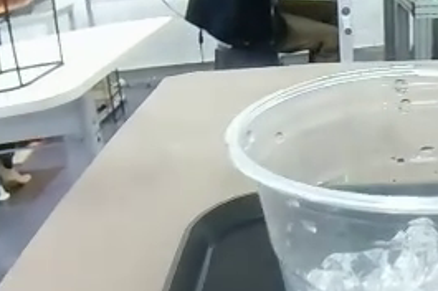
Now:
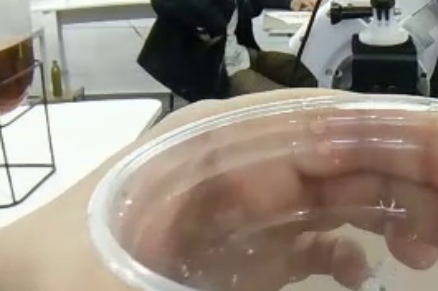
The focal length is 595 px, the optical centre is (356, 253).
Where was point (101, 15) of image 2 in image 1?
out of view
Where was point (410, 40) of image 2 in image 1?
out of view
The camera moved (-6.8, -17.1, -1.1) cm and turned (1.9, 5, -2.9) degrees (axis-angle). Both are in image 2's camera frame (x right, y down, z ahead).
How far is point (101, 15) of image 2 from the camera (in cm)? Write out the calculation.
Same point in image 1: out of view, so can't triangulate
Depth: about 287.0 cm
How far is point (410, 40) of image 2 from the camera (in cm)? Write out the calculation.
Same point in image 1: out of view, so can't triangulate
Depth: about 44.6 cm
